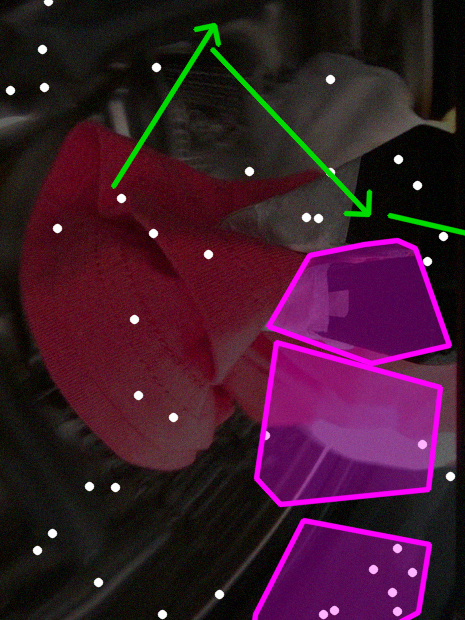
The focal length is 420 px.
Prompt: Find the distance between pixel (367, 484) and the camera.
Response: 9.1 in.

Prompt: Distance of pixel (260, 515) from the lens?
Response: 9.7 in.

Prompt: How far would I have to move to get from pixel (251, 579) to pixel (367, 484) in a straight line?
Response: 3.2 in.

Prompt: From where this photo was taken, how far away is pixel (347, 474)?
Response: 9.4 in.

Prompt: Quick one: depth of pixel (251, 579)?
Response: 8.7 in.

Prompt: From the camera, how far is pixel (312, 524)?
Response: 9.1 in.

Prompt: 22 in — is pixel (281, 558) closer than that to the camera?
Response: Yes.

